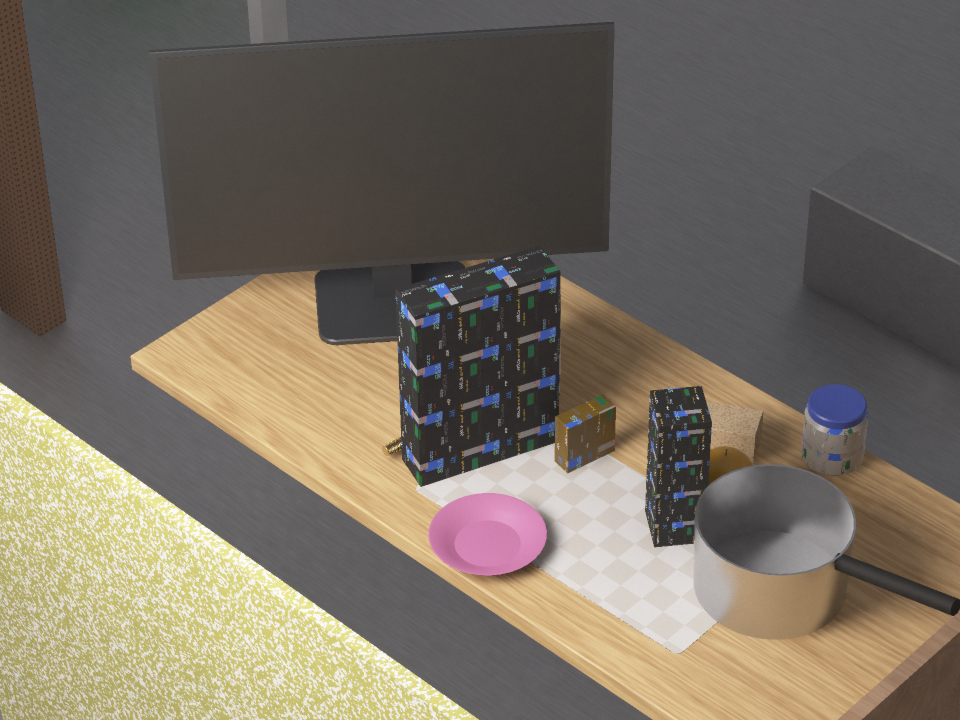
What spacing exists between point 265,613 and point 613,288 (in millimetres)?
2192

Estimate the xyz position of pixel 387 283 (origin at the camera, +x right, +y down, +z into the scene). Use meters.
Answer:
(-0.132, -0.109, 3.854)

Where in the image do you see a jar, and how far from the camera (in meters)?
(834, 430), 3.535 meters

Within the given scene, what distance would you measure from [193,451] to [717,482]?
174.0 centimetres

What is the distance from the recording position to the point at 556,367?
355.4 cm

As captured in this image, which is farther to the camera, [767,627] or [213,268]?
[213,268]

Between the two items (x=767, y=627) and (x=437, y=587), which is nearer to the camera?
(x=767, y=627)

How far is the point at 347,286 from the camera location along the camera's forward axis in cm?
388.9

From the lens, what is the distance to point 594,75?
11.956 feet

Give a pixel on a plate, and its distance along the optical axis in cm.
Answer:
[487, 534], 350.1 cm

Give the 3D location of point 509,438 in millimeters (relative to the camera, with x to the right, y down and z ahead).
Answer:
(39, 104, 3595)

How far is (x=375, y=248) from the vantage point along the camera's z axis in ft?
12.463

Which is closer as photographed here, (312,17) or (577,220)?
(577,220)

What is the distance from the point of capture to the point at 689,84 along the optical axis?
5.829 meters

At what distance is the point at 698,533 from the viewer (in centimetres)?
334.2

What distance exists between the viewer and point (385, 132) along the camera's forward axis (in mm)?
3672

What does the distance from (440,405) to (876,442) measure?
1.643 meters

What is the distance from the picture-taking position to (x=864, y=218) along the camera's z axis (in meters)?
5.082

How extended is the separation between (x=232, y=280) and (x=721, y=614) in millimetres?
2165
